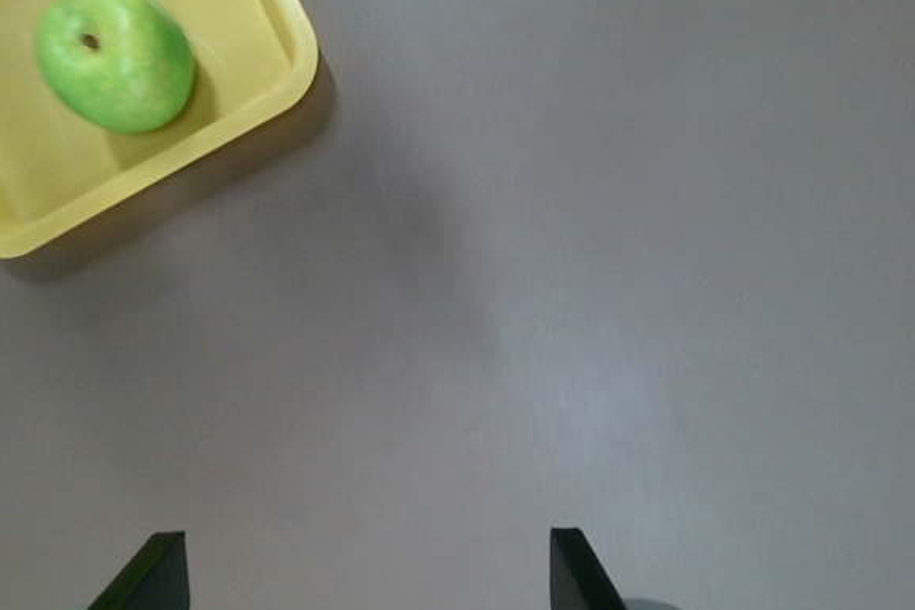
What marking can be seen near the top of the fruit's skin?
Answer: A small dark brown spot
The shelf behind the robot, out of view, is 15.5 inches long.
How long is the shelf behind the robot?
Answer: The shelf behind the robot is 15.5 inches long.
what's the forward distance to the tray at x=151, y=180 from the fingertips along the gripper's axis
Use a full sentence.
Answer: Ignoring sideways offset, the tray at x=151, y=180 is ahead of the fingertips along the gripper's axis by 22.7 cm.
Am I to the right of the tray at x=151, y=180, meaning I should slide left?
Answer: Yep.
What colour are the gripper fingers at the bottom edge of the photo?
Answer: The gripper fingers are black.
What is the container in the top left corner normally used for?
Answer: It is normally used for holding or carrying things.
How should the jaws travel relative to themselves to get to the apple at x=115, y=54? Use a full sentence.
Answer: Relative to the jaws and in their own frame, the apple at x=115, y=54 is 14.4 cm left, 17.9 cm up and 18.4 cm forward.
